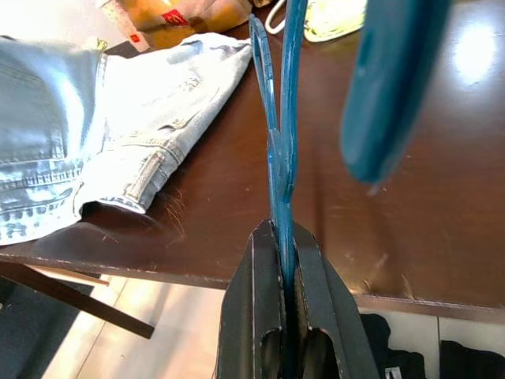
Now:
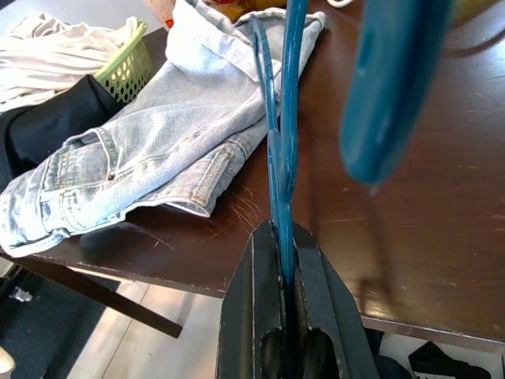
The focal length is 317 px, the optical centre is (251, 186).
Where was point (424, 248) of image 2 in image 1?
hidden
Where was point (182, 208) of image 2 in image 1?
[125, 207]
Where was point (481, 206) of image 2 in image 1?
[330, 197]
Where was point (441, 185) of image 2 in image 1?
[309, 182]
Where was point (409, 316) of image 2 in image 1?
hidden
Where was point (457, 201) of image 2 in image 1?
[316, 194]
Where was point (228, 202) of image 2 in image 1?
[161, 200]
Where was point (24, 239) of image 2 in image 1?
out of view
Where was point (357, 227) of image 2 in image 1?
[250, 216]
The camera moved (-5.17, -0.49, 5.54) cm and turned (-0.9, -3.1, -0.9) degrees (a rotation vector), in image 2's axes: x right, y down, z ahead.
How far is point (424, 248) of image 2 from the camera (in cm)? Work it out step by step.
Match in image 1: hidden, so can't triangulate
Depth ~ 16.2 cm
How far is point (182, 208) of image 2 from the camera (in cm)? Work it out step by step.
Match in image 1: (125, 207)
Lens distortion: small
Without the rotation = (125, 207) rotated by (0.9, 3.1, 0.9) degrees = (144, 200)
Shift in x = 144 - 182 = -38 px
Pixels from centre = 144 - 251 = -107 px
Depth = (focal length * move right - pixels from centre * move ahead) / shift = (317 * (-5.17) - (-107) * 5.54) / (-38) = (-1638.89 - (-592.78)) / (-38) = -1046.11 / (-38) = 27.5 cm
